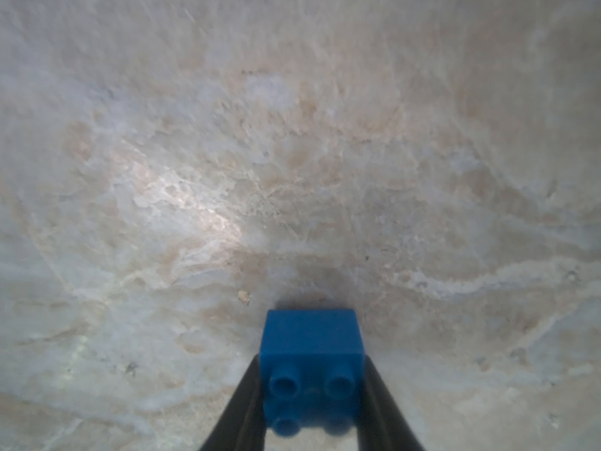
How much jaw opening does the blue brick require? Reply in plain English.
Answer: Edge to edge, the blue brick spans 31mm.
